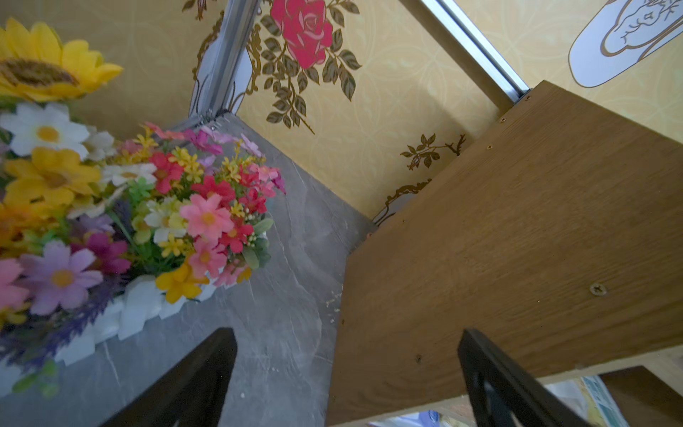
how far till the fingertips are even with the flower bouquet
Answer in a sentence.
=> Along the gripper's pointing direction, the flower bouquet lies ahead of the fingertips by 2.8in.
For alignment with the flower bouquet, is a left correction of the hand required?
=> yep
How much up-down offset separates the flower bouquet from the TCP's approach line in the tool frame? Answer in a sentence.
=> According to the wrist camera, the flower bouquet sits relative to the claw's center line at 0.7in up.
